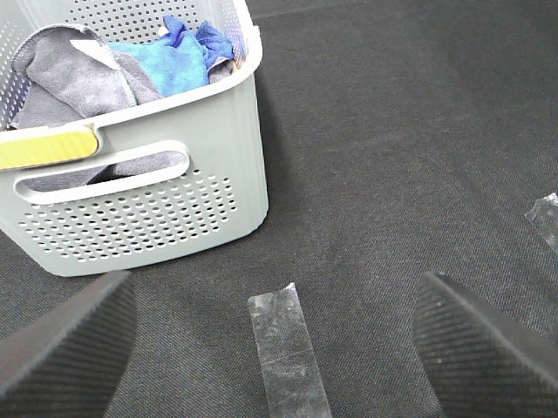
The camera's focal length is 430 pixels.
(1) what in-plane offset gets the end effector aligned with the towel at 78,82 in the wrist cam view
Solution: left 0.185 meters, then up 0.021 meters
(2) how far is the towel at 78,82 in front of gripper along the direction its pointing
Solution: 0.325 meters
